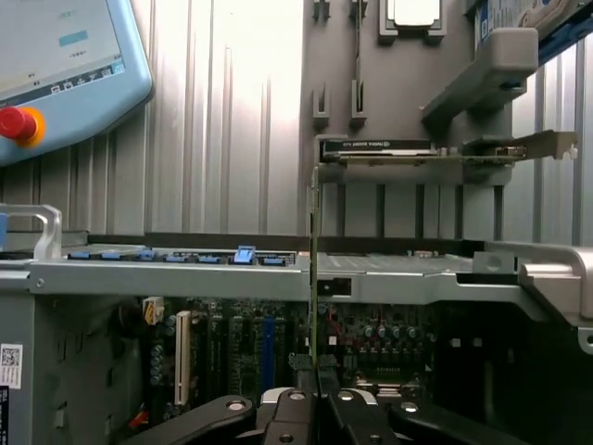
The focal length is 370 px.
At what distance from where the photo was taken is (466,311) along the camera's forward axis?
0.347m

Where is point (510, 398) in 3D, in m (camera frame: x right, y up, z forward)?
(0.185, -0.148, 0.312)

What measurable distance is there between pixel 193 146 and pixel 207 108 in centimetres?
4.1

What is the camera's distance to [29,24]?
344mm

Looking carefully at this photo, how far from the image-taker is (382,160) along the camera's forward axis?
30.6 cm

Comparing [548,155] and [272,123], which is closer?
[548,155]

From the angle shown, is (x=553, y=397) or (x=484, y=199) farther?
(x=484, y=199)

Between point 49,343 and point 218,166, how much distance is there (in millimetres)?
213

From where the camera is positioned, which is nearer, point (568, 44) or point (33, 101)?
point (568, 44)

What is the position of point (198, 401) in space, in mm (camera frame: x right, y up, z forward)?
(-94, -170, 353)

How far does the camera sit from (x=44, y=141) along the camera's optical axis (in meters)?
0.335

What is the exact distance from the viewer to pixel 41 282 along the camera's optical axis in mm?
206

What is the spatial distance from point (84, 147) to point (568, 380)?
0.462m

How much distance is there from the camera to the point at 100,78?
33.5cm

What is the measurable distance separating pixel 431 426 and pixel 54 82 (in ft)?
1.337

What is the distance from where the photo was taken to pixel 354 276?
0.665 feet

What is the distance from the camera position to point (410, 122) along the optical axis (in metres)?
0.361
